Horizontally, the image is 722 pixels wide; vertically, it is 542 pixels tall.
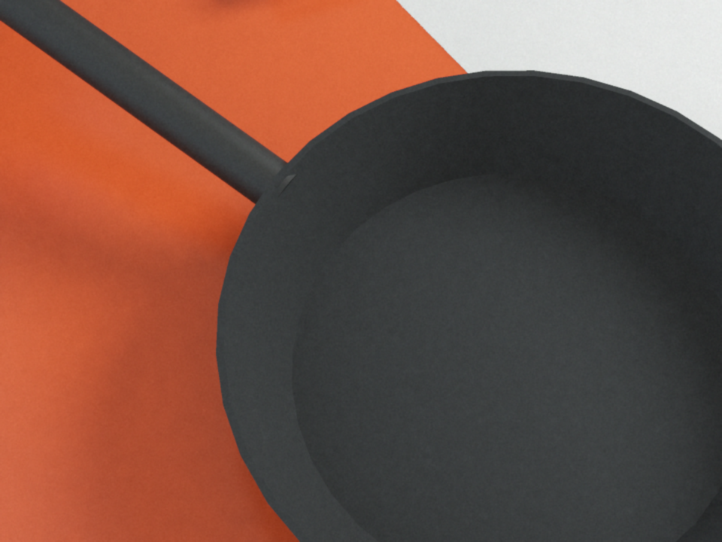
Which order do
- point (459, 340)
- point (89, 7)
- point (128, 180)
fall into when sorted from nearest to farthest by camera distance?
point (459, 340) < point (128, 180) < point (89, 7)

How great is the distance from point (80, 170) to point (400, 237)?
14.8cm

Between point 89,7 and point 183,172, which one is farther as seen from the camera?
point 89,7

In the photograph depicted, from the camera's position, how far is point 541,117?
55.3 centimetres

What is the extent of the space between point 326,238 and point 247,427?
0.103 meters

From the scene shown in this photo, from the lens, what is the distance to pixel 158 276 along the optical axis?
0.551 metres

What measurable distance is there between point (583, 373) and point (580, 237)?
0.208ft

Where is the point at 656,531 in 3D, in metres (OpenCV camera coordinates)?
(0.115, 0.101, 0.497)

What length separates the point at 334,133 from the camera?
531mm

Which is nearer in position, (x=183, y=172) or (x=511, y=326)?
(x=511, y=326)

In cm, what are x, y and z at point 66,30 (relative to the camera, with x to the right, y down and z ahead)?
(-12.2, -10.0, 53.0)

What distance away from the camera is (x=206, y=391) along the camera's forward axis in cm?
52.8

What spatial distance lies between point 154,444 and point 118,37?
0.674 feet

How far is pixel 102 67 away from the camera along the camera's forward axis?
1.734 ft

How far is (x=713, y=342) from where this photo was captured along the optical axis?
1.747 feet

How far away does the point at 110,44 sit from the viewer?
0.532m

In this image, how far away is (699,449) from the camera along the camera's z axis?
1.678 feet

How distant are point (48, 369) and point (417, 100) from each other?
0.192 m

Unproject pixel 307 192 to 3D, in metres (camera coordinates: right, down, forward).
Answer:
(-0.022, -0.033, 0.532)

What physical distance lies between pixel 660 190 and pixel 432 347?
0.396ft

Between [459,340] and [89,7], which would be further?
[89,7]

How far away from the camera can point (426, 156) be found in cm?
55.8

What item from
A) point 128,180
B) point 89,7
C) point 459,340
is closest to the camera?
point 459,340
